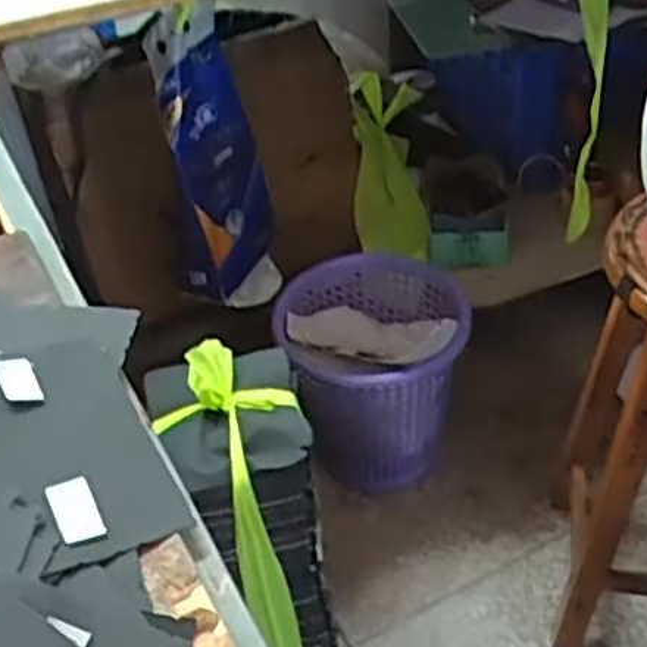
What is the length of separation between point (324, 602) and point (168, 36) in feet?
2.733

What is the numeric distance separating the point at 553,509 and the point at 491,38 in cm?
86.8

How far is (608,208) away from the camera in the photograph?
4.928 feet

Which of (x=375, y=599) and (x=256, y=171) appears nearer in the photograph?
(x=375, y=599)

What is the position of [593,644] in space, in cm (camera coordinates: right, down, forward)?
(36.3, 43.2, 123.1)

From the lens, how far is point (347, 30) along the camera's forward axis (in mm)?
2780

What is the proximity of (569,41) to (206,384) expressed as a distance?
0.911m

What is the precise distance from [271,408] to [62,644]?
65.2cm

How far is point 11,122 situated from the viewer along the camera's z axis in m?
1.301

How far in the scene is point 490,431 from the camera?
1.478 m

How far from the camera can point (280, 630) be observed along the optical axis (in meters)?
1.144

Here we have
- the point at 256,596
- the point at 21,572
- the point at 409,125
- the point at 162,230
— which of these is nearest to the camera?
the point at 21,572

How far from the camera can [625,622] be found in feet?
4.056

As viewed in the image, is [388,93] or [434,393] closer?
[434,393]

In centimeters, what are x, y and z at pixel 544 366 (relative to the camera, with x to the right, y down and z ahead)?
(35.9, 7.0, 149.4)

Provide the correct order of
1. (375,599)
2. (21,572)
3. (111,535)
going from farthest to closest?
(375,599)
(111,535)
(21,572)

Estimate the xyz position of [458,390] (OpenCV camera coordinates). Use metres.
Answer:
(0.217, 0.108, 1.491)

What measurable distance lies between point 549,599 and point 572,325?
1.414ft

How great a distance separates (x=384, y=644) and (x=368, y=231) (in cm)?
89.0

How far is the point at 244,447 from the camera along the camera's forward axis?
3.363ft

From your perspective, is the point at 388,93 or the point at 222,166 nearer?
the point at 222,166

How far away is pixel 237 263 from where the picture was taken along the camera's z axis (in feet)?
5.136

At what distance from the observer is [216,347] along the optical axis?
1.098 metres
